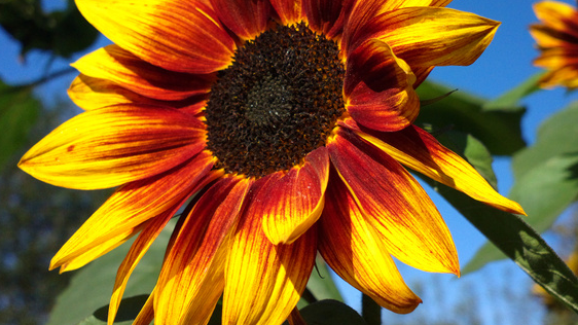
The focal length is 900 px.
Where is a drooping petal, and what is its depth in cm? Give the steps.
Pixel: (115, 147)
Endpoints: (20, 165), (204, 129)
Size in the image = sqrt((204 - 20)^2 + (165 - 129)^2) = 187 px
Real size ≈ 4.9 cm
Depth = focal length * real size / size in the image = 900 * 4.9 / 187 = 23.6 cm
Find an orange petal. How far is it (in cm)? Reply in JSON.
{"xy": [193, 271], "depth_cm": 21.1}
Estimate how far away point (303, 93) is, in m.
0.233
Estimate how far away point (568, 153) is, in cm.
34.3
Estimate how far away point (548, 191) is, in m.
0.342
